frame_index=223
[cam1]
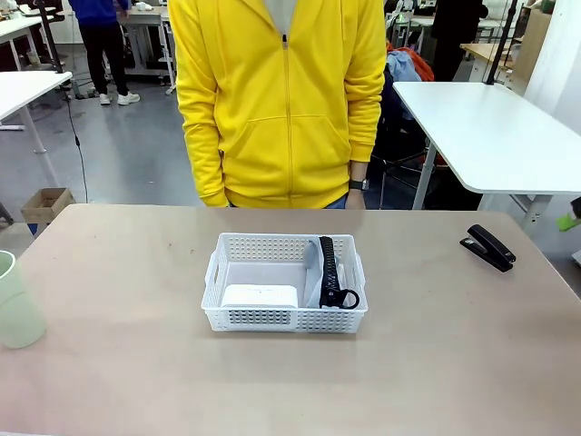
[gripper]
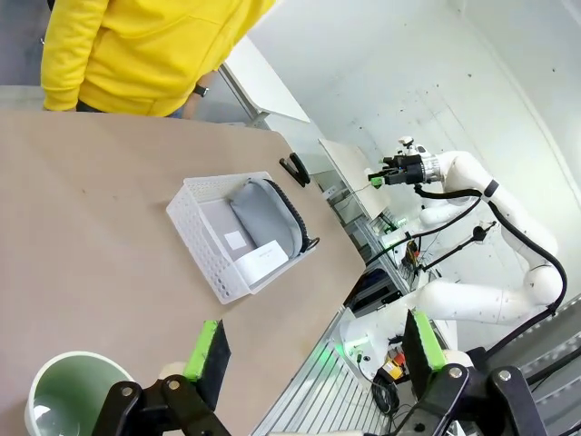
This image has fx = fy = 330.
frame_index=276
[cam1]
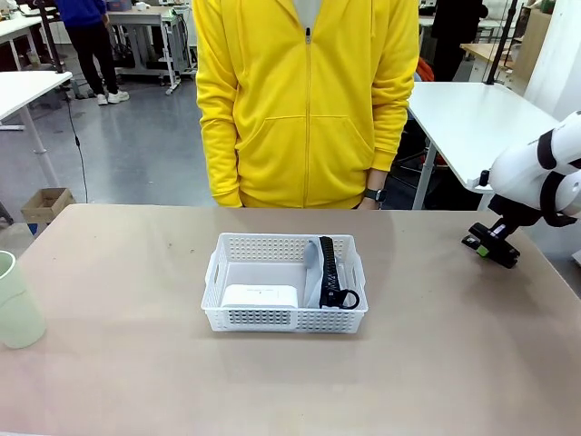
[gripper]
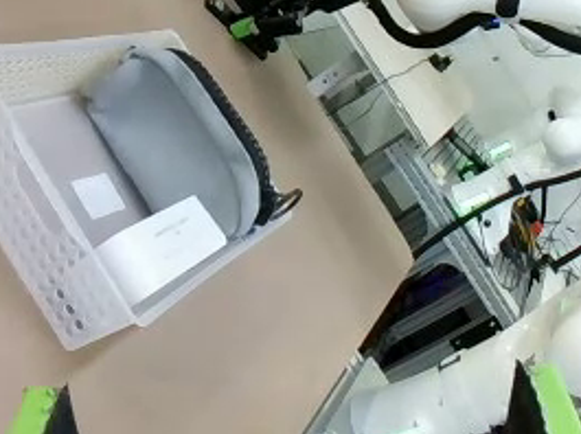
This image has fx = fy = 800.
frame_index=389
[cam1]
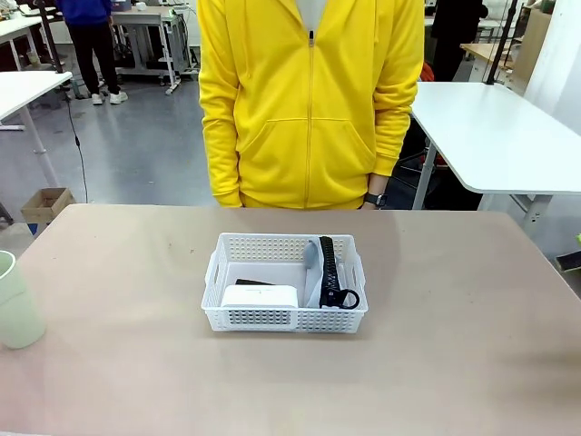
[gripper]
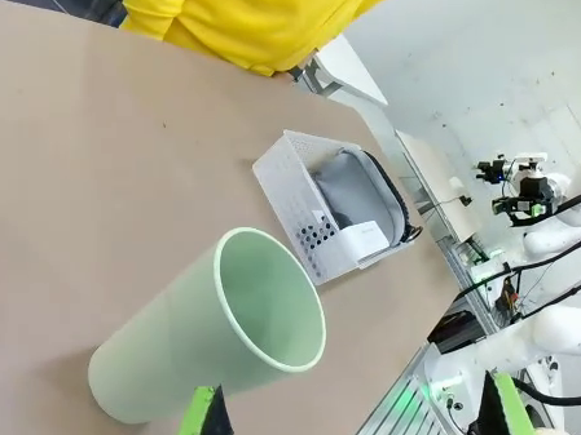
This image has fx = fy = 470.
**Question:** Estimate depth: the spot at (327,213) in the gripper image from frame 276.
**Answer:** 98.7cm.

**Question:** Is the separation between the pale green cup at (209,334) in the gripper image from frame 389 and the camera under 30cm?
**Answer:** Yep.

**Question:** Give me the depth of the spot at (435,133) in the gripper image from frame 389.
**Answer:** 356.5cm.

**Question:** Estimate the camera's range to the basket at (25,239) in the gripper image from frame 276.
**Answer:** 51.2cm.

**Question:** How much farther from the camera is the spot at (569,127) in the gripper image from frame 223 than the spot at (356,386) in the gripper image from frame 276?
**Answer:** 114.0cm.

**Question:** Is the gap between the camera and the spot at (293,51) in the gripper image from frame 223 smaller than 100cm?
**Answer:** Nope.

